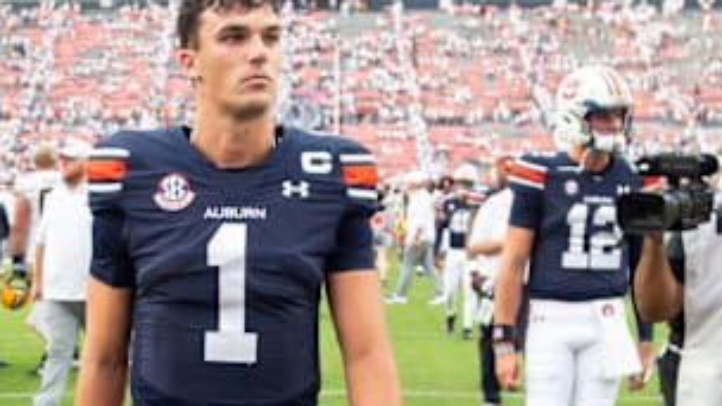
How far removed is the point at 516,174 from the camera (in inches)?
243

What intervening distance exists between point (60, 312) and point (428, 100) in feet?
153

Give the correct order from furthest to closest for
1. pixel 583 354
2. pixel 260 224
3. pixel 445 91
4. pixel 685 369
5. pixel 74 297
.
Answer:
pixel 445 91
pixel 74 297
pixel 583 354
pixel 685 369
pixel 260 224

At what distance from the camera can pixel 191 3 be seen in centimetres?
332

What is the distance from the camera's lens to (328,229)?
10.4 ft

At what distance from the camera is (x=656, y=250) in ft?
15.3

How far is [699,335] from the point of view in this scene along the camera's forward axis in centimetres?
495

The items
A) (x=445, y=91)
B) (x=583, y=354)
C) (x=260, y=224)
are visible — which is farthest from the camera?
(x=445, y=91)

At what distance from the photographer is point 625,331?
20.3ft

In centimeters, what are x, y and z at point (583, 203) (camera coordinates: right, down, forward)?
(114, 1, 615)

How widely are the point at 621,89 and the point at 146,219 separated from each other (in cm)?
342

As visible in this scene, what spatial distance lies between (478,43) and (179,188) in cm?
5794

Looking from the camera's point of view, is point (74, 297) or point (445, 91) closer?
point (74, 297)

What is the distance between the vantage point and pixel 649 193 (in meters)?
3.91

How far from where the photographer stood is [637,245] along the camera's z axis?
6.10 metres

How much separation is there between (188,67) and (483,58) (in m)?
56.3

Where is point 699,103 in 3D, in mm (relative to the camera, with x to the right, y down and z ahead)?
(14945, -4330, 53641)

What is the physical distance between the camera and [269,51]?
324 cm

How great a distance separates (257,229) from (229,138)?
28 cm

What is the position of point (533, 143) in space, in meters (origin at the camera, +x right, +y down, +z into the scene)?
(7.07, -2.40, 49.19)

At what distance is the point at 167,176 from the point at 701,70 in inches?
2219

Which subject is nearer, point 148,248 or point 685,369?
point 148,248
